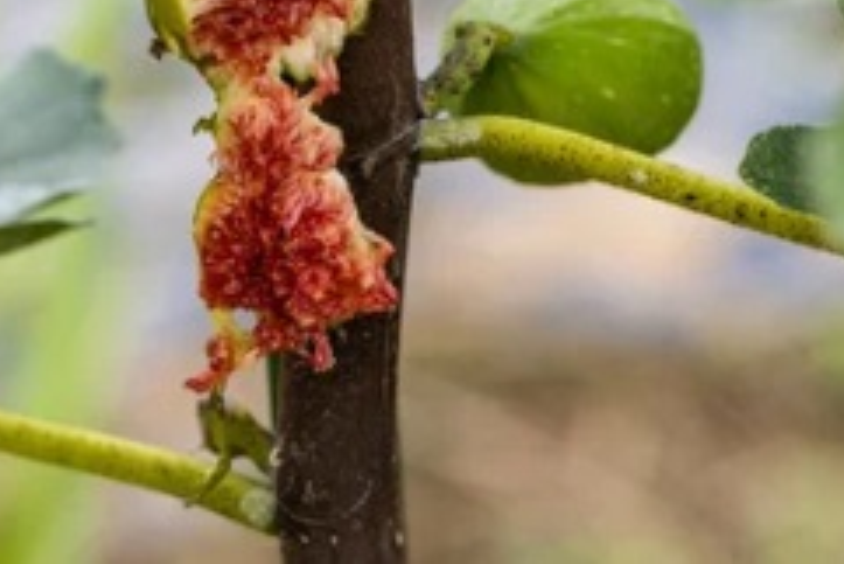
Prompt: Which is at a greater distance from the camera, the eaten fig at (271, 12) or the green fig fruit at (579, 57)?
A) the eaten fig
B) the green fig fruit
Response: B

Prompt: Does point (400, 148) fall at a range of less than 40 cm from the camera?
A) No
B) Yes
Response: A

Prompt: depth from camera for point (320, 243)
A) 112.0 cm
B) 21.6 cm
C) 37.4 cm
D) 64.7 cm
Response: D

Prompt: Looking at this photo, what's the depth of point (618, 12)?
A) 37.9 cm
B) 74.2 cm
Response: B

